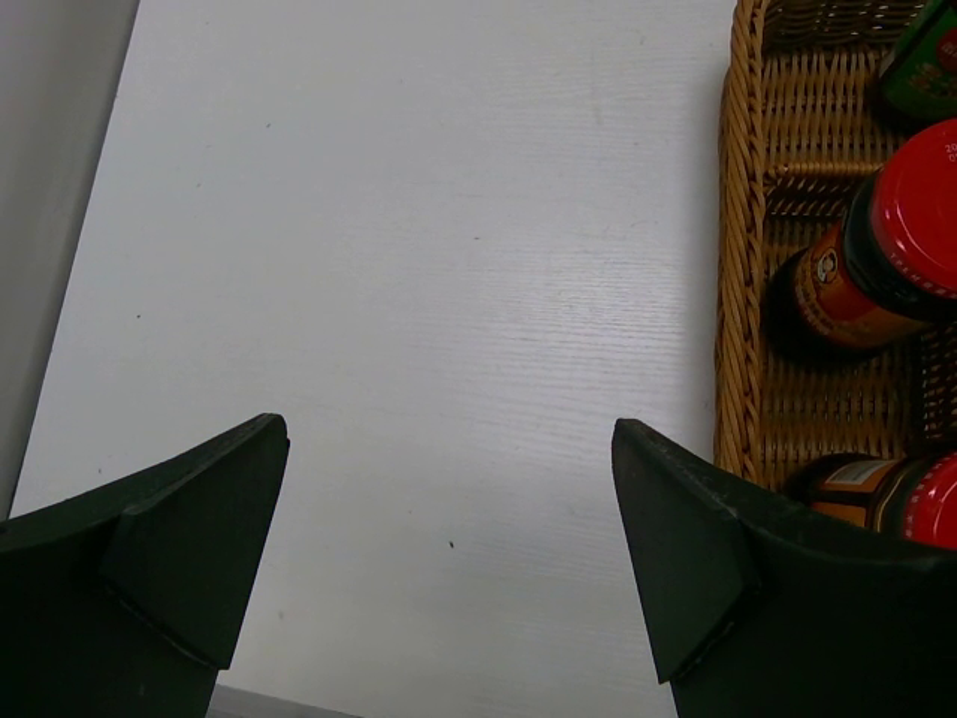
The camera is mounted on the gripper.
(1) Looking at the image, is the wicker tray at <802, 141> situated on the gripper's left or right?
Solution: Right.
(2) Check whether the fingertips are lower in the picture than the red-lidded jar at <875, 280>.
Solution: Yes.
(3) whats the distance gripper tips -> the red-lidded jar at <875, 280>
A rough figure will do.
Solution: 18 cm.
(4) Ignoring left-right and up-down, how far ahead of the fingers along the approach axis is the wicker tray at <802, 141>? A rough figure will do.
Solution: 24 cm.
